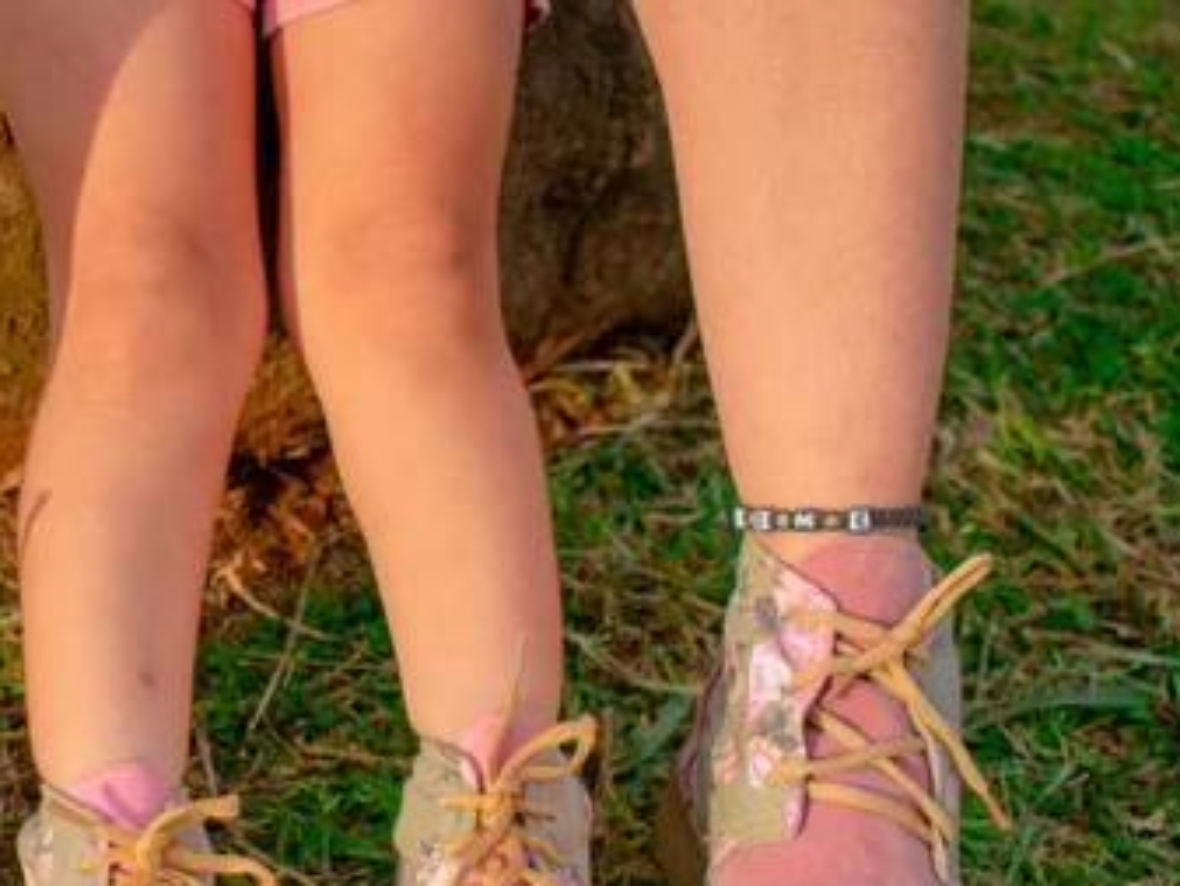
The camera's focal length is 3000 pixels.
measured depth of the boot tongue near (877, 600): 106 centimeters
